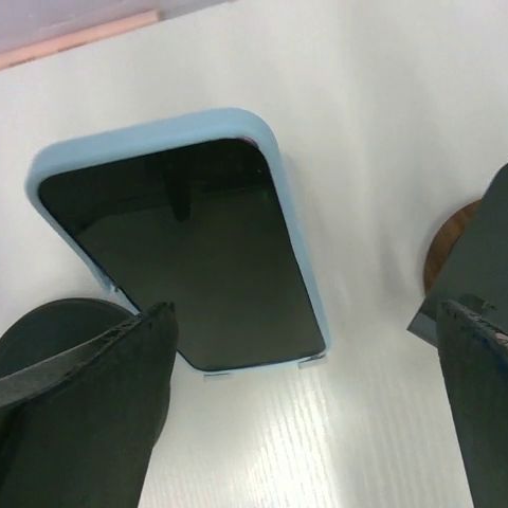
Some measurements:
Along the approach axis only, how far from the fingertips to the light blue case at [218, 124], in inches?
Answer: 1.0 in forward.
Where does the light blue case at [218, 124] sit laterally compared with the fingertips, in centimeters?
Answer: 2.3 cm left to line up with the light blue case at [218, 124].
